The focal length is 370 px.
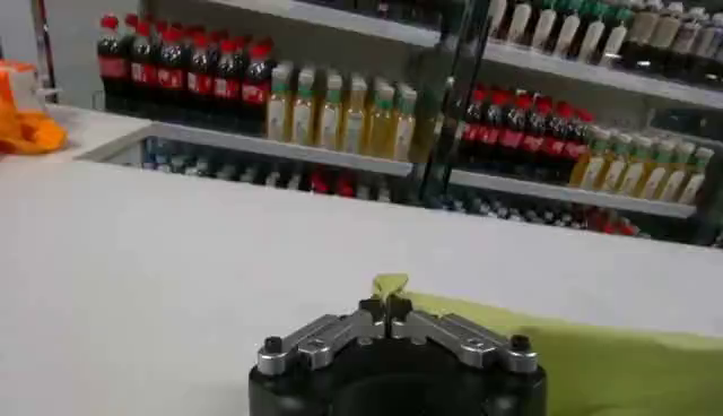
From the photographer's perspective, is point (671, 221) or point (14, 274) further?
point (671, 221)

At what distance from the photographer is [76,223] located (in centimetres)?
38.3

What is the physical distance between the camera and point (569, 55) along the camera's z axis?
108.6 cm

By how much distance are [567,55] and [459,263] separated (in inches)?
37.28

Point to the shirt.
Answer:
(589,357)

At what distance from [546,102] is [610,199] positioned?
374 millimetres

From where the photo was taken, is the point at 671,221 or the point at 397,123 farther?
the point at 671,221

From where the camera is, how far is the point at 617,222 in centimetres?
135.7

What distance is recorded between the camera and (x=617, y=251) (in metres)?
0.601

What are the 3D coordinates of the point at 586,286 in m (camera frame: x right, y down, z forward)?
(0.287, 0.094, 0.474)

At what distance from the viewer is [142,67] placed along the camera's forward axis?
0.946m

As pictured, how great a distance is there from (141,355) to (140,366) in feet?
0.034

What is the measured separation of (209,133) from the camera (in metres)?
1.004

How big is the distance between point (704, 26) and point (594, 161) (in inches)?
18.19

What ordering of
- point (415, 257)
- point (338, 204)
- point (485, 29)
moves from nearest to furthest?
point (415, 257) < point (338, 204) < point (485, 29)

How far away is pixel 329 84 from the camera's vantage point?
1.023 m

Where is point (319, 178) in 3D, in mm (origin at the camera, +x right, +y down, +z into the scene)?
(-135, -109, 1164)

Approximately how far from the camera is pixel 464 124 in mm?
986
